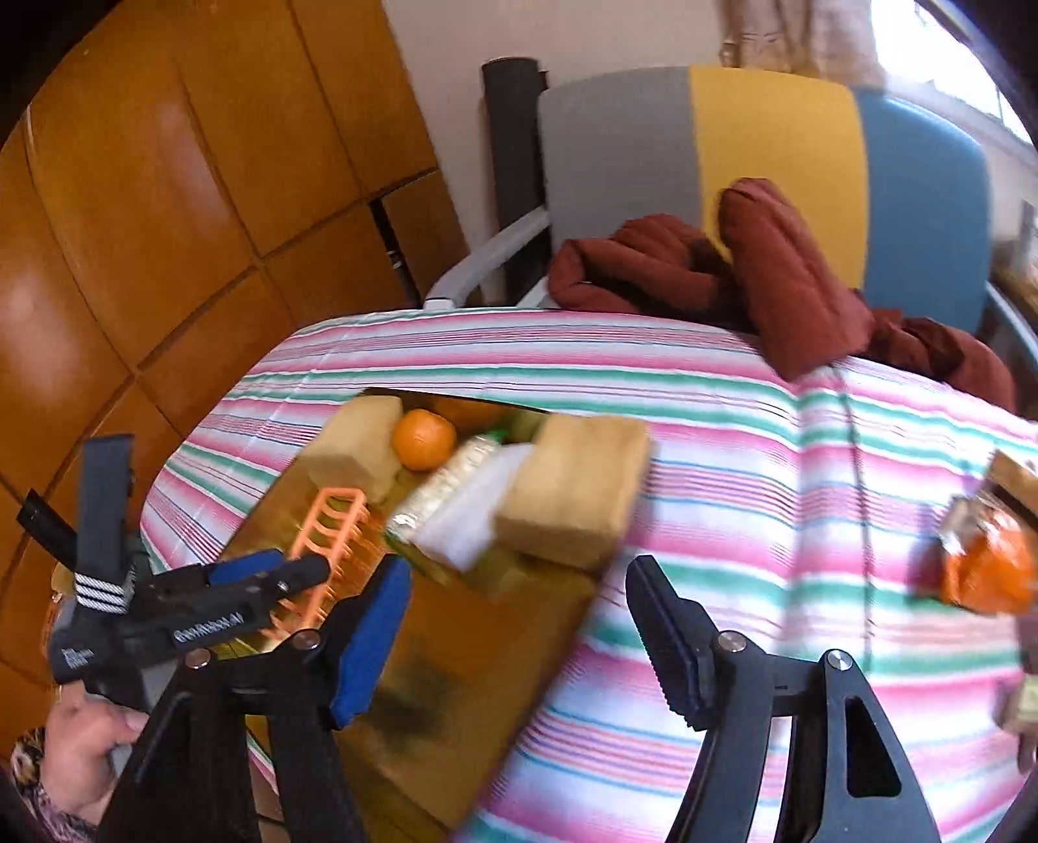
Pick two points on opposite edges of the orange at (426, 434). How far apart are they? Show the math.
True span: about 4.7 cm
Edge pixels: (409, 469), (436, 415)
Apparent span = sqrt((436 - 409)^2 + (469 - 415)^2) = 60 px
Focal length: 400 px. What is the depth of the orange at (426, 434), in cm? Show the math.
Distance = focal length * true span / apparent span = 400 * 4.7 / 60 = 31.3 cm
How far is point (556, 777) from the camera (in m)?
0.154
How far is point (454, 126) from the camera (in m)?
0.965
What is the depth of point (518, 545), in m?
0.226
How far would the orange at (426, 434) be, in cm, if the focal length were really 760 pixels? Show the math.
Distance = focal length * true span / apparent span = 760 * 4.7 / 60 = 59.5 cm
